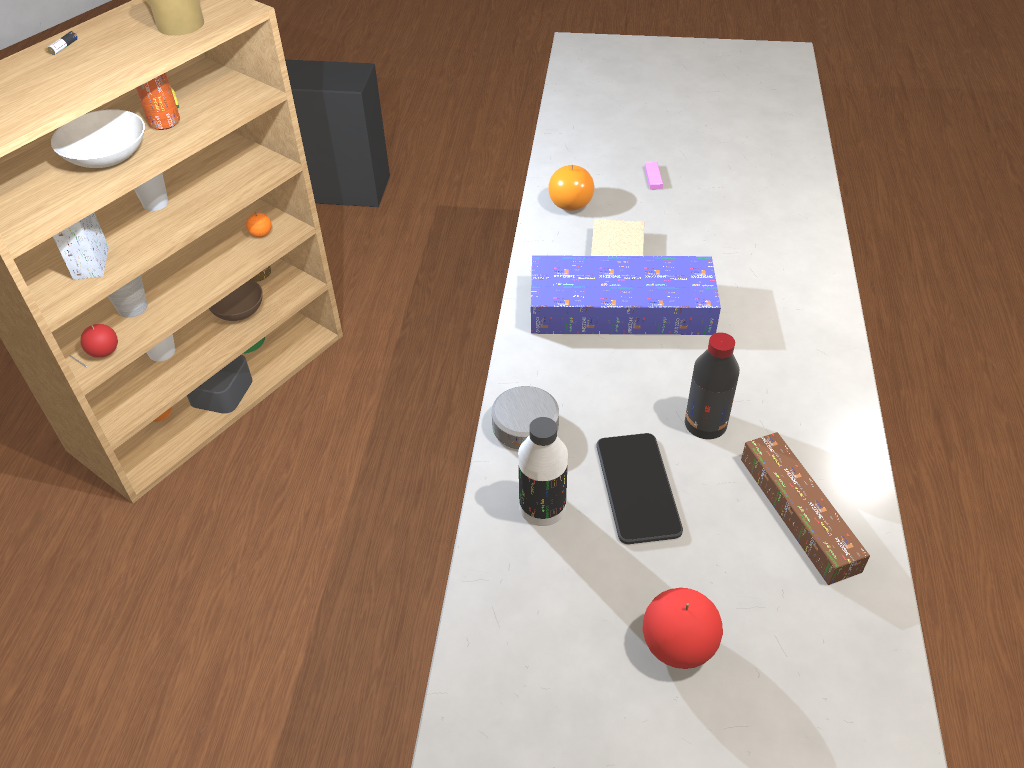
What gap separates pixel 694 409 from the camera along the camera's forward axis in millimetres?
1165

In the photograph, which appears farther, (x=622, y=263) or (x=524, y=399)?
(x=622, y=263)

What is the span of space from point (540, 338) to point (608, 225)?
0.807ft

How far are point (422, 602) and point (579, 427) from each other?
0.98m

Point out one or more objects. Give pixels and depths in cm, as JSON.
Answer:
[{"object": "box", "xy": [804, 509], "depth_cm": 107.2}]

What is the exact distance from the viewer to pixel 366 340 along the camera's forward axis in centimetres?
260.1

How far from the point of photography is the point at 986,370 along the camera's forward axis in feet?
8.13

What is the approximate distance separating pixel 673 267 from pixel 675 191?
0.26 meters

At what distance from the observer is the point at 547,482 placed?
1.04m

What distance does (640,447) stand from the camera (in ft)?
3.85

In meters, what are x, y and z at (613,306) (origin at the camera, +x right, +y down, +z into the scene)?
(0.138, -0.105, 1.284)

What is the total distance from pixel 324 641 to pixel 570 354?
40.12 inches

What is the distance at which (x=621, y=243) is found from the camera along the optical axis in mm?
1418

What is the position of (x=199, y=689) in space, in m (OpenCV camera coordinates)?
(-0.635, 0.620, 1.919)

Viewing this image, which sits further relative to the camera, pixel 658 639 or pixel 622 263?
pixel 622 263

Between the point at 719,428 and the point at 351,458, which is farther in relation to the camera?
the point at 351,458

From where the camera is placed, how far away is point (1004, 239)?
2.84 meters

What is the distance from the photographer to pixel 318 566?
2.11 meters
